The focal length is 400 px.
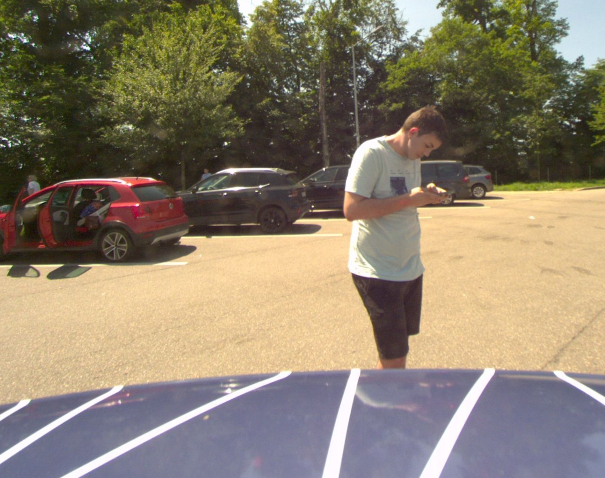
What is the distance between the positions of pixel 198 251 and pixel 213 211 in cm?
149

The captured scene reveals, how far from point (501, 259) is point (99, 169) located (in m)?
20.6

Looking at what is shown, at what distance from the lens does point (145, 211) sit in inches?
295

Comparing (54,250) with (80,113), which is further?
(80,113)

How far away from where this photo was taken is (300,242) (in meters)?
9.28

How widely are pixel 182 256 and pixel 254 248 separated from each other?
1.42 m

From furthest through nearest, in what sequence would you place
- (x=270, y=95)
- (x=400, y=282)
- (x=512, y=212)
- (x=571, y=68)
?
1. (x=571, y=68)
2. (x=270, y=95)
3. (x=512, y=212)
4. (x=400, y=282)

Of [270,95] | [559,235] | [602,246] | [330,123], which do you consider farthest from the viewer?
[330,123]

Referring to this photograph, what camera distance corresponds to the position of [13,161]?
20.3 meters

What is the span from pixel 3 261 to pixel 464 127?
2537 cm

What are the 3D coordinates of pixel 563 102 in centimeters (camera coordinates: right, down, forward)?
(2443, -1248, 3254)

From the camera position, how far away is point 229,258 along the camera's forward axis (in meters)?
8.03

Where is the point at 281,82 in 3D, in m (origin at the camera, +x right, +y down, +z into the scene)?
(-1.32, -10.50, 25.79)

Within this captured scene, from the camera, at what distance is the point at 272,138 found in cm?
2566

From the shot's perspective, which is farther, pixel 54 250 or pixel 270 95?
pixel 270 95

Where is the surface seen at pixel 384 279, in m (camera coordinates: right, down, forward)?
(0.42, 0.20, 1.97)

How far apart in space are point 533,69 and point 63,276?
104ft

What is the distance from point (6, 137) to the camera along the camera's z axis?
69.6 feet

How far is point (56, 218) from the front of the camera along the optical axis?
283 inches

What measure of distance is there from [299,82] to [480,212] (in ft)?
62.5

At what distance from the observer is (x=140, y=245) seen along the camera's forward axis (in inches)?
291

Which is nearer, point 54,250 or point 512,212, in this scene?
point 54,250

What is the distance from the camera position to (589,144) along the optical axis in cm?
3005
